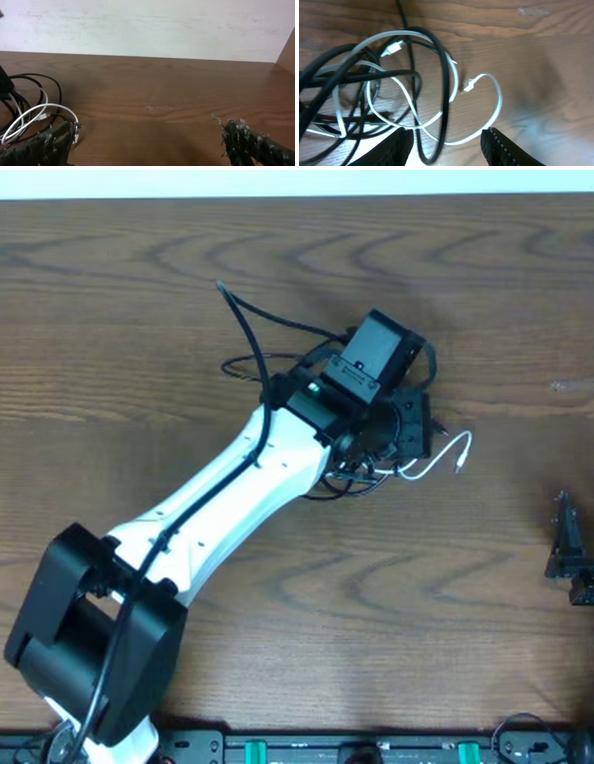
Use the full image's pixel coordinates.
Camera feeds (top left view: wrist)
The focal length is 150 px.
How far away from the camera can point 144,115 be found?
0.338 meters

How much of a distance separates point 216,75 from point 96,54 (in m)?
0.465

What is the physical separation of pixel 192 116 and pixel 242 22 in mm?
440

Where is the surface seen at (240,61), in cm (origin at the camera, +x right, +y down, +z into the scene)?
(39.8, -8.7, 62.3)

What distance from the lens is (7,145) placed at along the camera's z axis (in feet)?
0.856

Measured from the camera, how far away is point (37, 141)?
0.069 metres

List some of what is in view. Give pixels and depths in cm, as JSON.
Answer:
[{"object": "pale wall", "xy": [147, 23], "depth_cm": 54.8}]

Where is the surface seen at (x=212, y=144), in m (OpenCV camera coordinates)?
(0.125, 0.117, 0.280)

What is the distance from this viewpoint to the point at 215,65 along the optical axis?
0.577 m

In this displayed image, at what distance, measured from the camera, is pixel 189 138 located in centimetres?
29.1

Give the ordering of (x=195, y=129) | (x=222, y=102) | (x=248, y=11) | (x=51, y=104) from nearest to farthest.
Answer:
(x=195, y=129), (x=51, y=104), (x=222, y=102), (x=248, y=11)

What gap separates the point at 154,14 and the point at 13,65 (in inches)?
20.33

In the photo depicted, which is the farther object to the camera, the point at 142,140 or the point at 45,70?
the point at 45,70

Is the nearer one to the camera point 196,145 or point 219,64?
point 196,145

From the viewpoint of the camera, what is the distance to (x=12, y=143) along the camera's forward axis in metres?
0.265

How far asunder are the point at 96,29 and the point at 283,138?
0.613 meters

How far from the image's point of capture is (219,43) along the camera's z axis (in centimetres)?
58.7

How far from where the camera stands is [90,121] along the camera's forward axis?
1.041 feet
